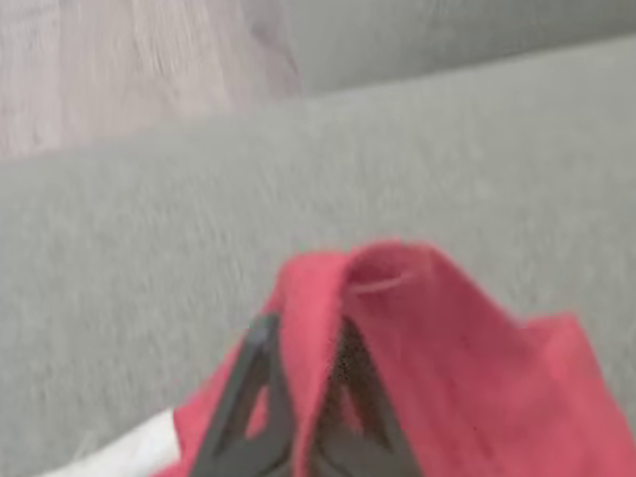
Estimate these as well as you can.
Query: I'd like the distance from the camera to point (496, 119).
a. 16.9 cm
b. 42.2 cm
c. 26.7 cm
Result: c
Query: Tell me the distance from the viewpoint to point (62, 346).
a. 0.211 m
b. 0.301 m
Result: a
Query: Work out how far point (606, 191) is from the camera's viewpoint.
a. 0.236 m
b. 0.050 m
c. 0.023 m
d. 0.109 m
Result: a
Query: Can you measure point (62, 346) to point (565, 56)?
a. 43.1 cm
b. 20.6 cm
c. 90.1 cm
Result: b
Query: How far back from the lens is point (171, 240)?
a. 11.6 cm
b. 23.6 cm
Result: b
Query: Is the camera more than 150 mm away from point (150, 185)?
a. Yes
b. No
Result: a
